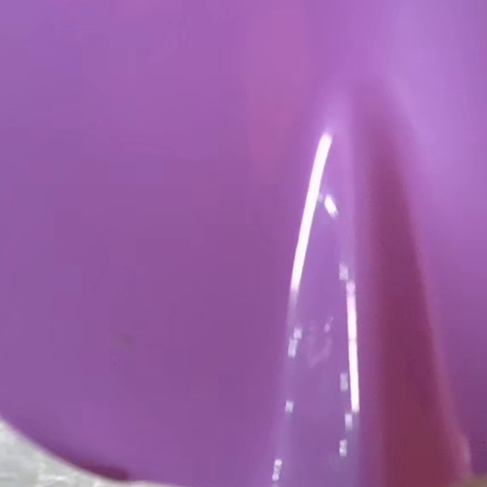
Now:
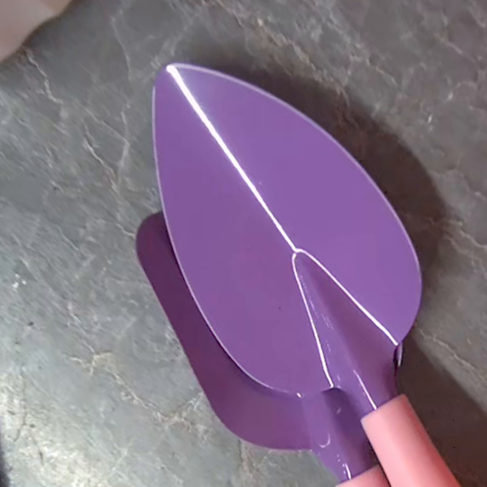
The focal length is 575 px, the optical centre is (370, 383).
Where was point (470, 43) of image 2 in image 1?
out of view
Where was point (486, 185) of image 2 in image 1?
out of view
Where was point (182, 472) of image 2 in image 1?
out of view
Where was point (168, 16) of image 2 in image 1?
out of view
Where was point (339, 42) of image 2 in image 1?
out of view
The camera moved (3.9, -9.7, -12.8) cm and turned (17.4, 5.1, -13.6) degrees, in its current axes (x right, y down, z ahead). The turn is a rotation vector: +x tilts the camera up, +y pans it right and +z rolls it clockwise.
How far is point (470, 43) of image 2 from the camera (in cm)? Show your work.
Same point in image 1: out of view, so can't triangulate
Estimated depth ≈ 18.5 cm
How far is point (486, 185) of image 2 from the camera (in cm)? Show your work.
Same point in image 1: out of view, so can't triangulate
Estimated depth ≈ 19.5 cm
